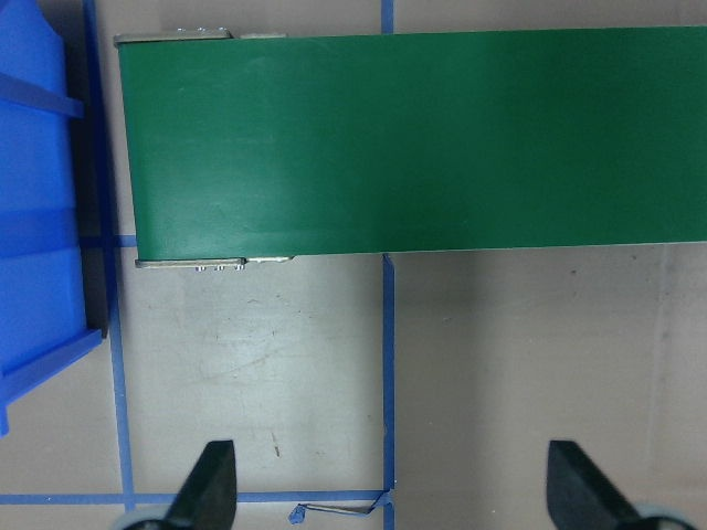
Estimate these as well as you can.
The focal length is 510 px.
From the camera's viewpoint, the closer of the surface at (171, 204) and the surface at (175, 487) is the surface at (171, 204).
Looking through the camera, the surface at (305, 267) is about forty-four centimetres away.
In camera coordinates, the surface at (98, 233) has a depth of forty-four centimetres.
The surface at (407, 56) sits thirty-five centimetres from the camera.
